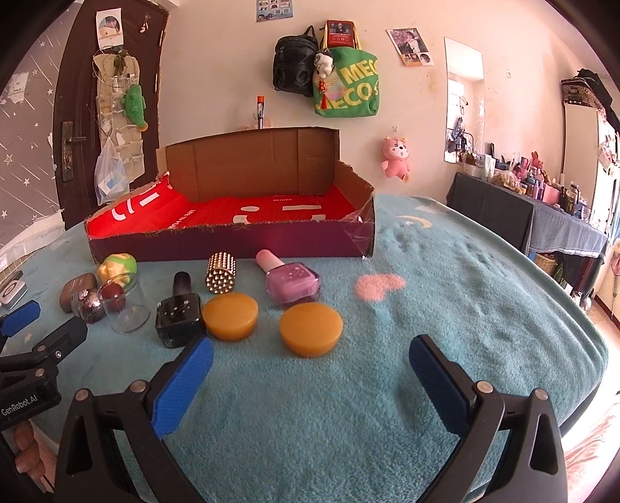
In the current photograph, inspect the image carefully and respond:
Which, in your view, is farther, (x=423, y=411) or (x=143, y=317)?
(x=143, y=317)

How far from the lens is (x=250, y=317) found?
0.143 meters

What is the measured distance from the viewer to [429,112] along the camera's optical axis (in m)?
1.017

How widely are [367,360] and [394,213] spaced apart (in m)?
0.321

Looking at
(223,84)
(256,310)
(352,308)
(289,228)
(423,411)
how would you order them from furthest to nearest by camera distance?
(223,84) → (289,228) → (352,308) → (256,310) → (423,411)

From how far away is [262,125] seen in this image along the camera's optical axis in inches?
40.53

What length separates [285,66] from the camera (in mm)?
800

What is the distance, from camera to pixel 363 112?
0.961 m

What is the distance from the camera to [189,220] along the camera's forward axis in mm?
342

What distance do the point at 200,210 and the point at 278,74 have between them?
0.989 metres

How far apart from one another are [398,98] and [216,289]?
53.96 inches

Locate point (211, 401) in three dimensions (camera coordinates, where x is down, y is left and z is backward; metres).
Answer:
(0.070, 0.052, -0.103)

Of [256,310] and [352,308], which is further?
[352,308]

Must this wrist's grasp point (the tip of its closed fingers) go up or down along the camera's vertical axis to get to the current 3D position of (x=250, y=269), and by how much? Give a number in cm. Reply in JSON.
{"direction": "up", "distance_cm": 3.5}

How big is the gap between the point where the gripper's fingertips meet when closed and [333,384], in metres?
0.031

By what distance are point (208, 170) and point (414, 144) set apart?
118.0 cm

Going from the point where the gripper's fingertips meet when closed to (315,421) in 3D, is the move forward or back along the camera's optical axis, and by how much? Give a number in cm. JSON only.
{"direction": "back", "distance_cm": 3.2}

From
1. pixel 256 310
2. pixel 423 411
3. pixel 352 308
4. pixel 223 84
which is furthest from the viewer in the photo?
pixel 223 84

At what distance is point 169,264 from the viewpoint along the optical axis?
0.754ft

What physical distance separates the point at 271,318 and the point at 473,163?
1519 mm

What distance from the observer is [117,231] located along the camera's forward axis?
260 mm

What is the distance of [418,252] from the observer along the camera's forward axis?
0.838 feet

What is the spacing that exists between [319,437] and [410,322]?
0.335 feet

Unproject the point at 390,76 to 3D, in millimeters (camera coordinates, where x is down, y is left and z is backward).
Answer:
(-1052, -434, -930)

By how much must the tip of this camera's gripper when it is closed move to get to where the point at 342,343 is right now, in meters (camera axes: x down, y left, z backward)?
(0.010, -0.019, -0.014)

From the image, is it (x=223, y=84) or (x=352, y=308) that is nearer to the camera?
(x=352, y=308)

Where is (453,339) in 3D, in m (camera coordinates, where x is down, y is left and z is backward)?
(0.049, -0.097, -0.137)
